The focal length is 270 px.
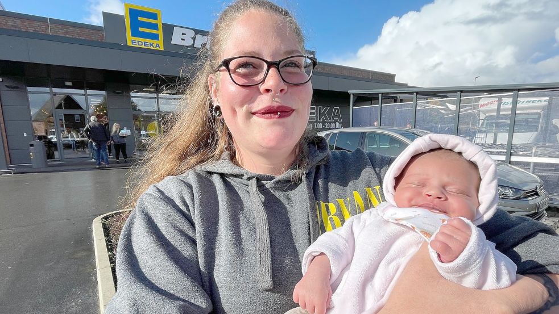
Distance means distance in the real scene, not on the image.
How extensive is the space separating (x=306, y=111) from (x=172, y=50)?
13.8 metres

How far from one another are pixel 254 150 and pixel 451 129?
25.3ft

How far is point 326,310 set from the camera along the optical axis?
3.44 feet

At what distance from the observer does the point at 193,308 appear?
38.5 inches

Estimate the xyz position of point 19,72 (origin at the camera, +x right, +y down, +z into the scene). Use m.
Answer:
(-10.11, -3.27, 10.50)

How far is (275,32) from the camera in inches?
51.5

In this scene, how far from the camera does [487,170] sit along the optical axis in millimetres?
1226

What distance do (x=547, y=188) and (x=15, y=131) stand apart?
17240mm

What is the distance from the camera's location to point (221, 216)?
121 cm

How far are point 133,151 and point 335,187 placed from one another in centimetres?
1339

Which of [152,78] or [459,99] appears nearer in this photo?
[459,99]

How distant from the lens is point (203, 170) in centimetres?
142

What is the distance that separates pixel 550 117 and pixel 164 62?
40.6ft

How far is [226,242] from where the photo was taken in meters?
1.13

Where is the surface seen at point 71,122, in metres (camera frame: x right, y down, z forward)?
(-9.31, -1.53, 12.14)

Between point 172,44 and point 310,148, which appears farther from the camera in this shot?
point 172,44

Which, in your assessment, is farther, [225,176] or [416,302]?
[225,176]

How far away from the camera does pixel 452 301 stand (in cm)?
92

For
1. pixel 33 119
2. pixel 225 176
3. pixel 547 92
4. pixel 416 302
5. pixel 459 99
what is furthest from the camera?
pixel 33 119

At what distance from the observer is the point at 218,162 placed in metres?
1.45

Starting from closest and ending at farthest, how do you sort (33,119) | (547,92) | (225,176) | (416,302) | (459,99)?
1. (416,302)
2. (225,176)
3. (547,92)
4. (459,99)
5. (33,119)

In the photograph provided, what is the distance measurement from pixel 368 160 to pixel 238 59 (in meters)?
0.95

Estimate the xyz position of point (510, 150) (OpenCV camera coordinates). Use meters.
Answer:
(5.28, -0.16, 6.19)
